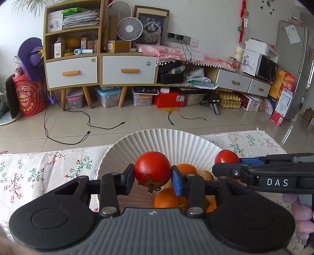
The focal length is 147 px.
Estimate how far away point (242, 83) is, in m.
1.155
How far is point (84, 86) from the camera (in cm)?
87.8
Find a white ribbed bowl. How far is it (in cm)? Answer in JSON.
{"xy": [153, 140], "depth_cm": 22.1}
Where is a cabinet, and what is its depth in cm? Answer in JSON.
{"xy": [98, 67], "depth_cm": 81.0}
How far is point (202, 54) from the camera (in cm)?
100.4
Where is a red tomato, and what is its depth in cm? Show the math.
Pixel: (152, 168)
Endpoints: (139, 156), (165, 184)
Size in pixels = √((165 − 139)² + (184 − 156)²) = 38 px
True size ≈ 3.7 cm
Depth = focal length × true size / size in pixels = 147 × 3.7 / 38 = 14.3 cm
